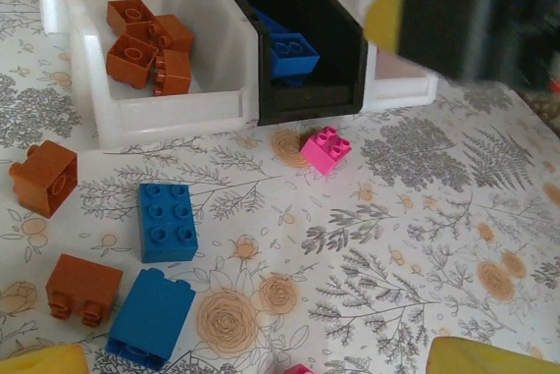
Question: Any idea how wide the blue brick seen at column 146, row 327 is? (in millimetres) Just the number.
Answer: 31

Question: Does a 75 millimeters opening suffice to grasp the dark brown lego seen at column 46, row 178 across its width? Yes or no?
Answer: yes

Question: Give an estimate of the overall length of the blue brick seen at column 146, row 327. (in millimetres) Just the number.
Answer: 45

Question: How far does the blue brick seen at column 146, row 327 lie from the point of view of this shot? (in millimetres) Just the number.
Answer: 186

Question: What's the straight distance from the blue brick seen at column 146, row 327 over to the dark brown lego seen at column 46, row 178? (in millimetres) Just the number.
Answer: 100

